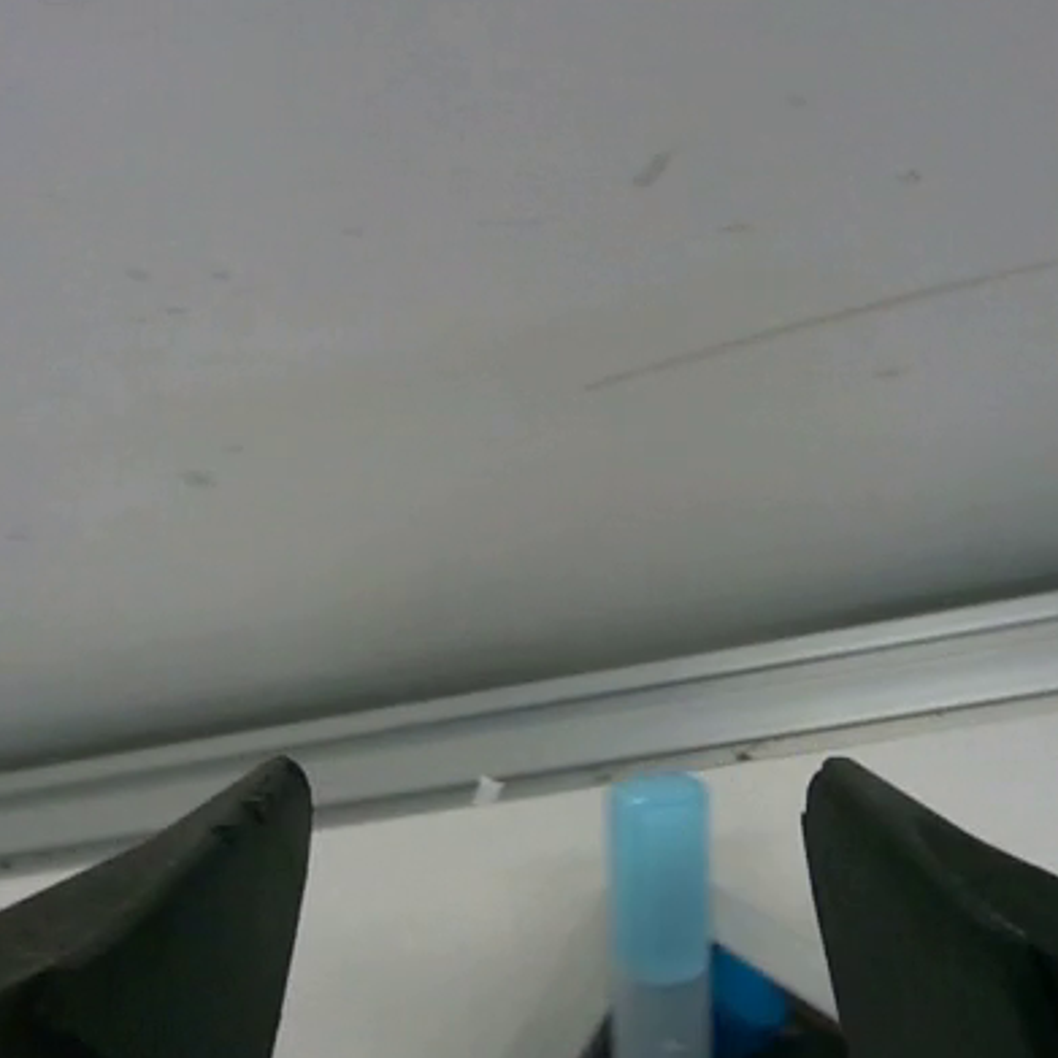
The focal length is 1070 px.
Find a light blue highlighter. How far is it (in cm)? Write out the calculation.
Position in the image: (656, 818)
Endpoints: (614, 1017), (711, 1015)
Apparent size = √((711 - 614)² + (1017 - 1015)²) = 97 px
Real size ≈ 2.2 cm
Distance = focal length × real size / apparent size = 1070 × 2.2 / 97 = 24.3 cm
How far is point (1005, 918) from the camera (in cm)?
8.8
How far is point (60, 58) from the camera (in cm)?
21.6
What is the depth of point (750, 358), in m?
0.311
